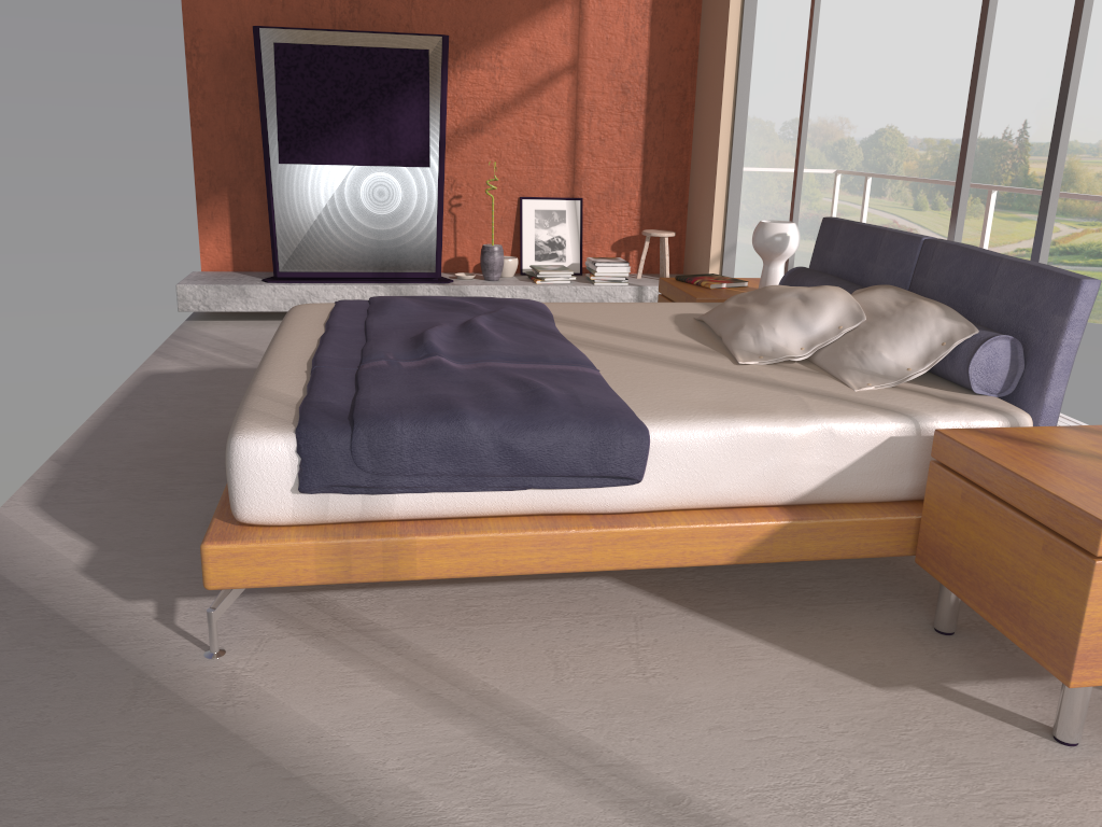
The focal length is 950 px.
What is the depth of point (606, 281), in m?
6.760
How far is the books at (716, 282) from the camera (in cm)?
486.0
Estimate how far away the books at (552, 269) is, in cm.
670.5
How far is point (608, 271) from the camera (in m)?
6.737
